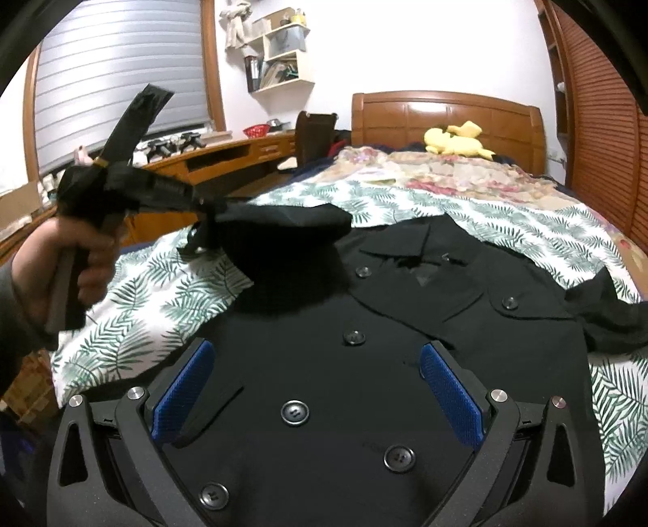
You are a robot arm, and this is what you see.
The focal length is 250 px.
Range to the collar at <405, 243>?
15.6 inches
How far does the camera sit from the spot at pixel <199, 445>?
5.6 inches
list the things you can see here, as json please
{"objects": ["black coat", "coat buttons", "bed", "wooden headboard", "leaf-print cover", "floral bedding", "yellow plush toy", "hand", "black handheld gripper", "gripper jaws with blue pads", "wooden desk", "chair", "window blind", "wall shelf", "red basket", "wooden slatted doors"]}
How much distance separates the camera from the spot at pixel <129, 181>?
5.2 inches
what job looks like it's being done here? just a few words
handling or folding a black coat
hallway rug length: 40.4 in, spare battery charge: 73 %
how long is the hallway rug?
the hallway rug is 40.4 in long.
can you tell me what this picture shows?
a black buttoned coat is spread out on a bed with a leaf-print cover, with gripper jaws in front and a hand holding another black gripper at the left.
